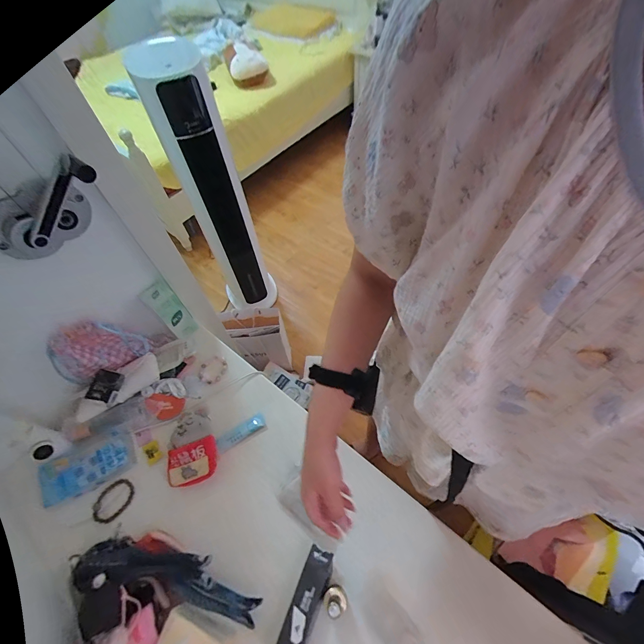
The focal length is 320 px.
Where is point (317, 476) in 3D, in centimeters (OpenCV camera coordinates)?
(-0.6, 20.6, 42.8)

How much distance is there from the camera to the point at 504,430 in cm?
29.6

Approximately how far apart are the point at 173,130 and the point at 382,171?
101.0 cm

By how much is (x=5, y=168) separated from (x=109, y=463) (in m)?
0.49

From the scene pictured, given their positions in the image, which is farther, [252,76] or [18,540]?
[252,76]

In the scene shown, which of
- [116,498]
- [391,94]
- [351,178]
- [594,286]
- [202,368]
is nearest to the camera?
[594,286]

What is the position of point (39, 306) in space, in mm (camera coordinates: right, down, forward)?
(-479, -27, 543)

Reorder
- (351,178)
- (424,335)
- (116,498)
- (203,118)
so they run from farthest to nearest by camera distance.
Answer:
1. (203,118)
2. (116,498)
3. (351,178)
4. (424,335)

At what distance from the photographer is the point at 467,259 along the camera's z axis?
20.1 centimetres

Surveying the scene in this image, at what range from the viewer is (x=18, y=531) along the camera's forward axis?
54.4 cm

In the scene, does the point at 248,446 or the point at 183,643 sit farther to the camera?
the point at 248,446

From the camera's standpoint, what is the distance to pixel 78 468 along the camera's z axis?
1.949ft

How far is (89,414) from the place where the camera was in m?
0.63

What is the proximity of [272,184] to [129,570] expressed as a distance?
7.313 feet

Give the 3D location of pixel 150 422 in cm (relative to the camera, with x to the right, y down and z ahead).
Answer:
(-34.6, 20.3, 64.6)

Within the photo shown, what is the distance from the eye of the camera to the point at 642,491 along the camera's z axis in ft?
0.66

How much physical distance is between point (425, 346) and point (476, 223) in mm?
108

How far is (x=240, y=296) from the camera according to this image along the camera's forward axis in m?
1.85

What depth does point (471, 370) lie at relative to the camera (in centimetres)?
22.4

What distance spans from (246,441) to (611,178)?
63.5cm

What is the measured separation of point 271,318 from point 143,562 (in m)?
0.97

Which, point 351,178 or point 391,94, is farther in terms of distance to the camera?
point 351,178

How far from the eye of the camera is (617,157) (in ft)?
0.46
